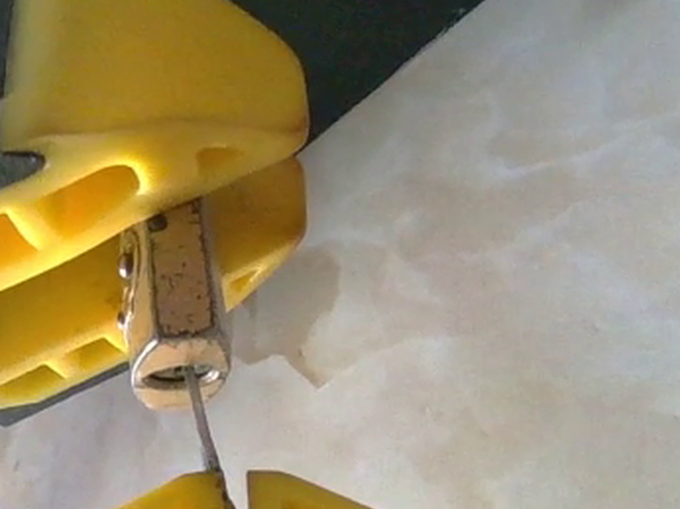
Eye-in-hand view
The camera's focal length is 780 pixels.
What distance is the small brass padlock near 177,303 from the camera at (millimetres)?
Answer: 91 mm
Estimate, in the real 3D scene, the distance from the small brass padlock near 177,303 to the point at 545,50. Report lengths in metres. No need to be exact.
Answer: 0.08 m
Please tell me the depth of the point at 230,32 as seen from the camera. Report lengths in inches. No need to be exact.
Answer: 4 in
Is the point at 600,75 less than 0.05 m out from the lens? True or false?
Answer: false
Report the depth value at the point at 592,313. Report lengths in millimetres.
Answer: 109 mm
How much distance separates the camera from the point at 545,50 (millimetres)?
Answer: 131 mm
